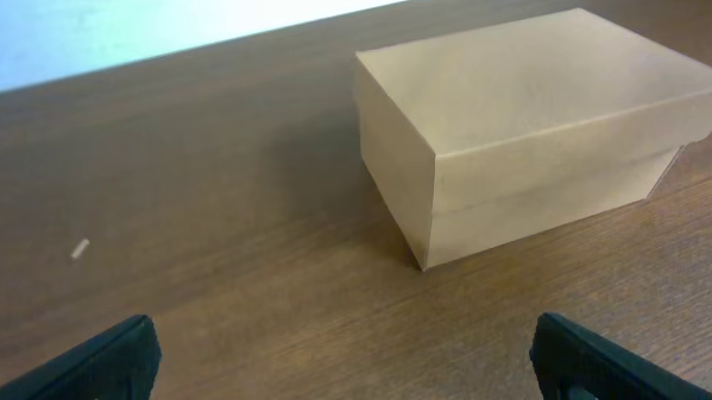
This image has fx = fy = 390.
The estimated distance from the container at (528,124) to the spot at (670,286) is 15.5 cm.
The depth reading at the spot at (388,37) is 53.5 cm.
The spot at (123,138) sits 40.2 cm from the camera.
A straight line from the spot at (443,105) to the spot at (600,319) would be 16.4 cm long.
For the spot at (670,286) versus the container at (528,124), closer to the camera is the container at (528,124).
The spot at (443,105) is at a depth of 22.4 cm.
